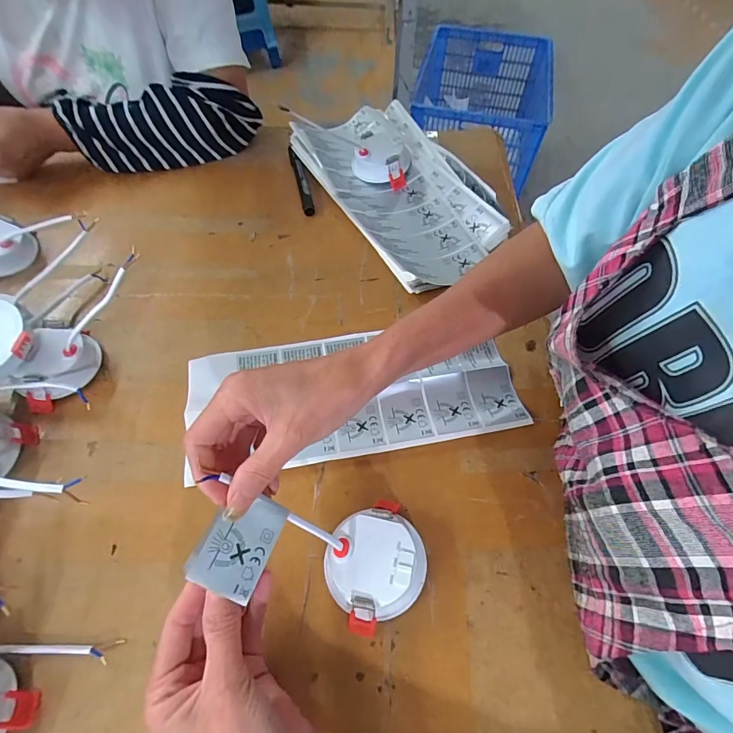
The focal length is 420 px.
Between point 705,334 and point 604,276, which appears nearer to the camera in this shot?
point 705,334

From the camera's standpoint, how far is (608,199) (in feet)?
0.904

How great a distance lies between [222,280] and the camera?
0.463m

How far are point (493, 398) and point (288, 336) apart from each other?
206 mm

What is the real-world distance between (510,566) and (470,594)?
37 millimetres

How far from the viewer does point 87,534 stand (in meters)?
0.320

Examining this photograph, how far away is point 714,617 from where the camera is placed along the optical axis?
170 mm

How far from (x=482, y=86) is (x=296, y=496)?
228.5cm

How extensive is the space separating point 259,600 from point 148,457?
15.9 centimetres

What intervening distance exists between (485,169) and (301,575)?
56.9cm

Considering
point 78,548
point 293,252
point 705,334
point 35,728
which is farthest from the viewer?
point 293,252

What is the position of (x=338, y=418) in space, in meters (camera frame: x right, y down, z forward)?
(-0.017, 0.031, 0.255)

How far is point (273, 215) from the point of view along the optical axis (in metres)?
0.522

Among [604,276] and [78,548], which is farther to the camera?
[78,548]

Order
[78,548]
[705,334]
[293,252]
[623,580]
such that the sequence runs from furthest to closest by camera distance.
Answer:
[293,252] > [78,548] > [623,580] > [705,334]

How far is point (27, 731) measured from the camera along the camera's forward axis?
25.6 cm

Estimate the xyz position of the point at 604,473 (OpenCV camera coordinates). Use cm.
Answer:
(12.8, 5.7, 22.6)

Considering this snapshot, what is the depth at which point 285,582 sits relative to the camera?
30.4 centimetres

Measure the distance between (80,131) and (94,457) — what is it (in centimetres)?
41.4

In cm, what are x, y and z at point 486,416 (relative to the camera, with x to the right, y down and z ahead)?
(10.6, 4.4, 37.1)

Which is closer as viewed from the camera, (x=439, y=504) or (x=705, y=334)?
(x=705, y=334)

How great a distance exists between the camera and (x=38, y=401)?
370 mm

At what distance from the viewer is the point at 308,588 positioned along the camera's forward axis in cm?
30.3
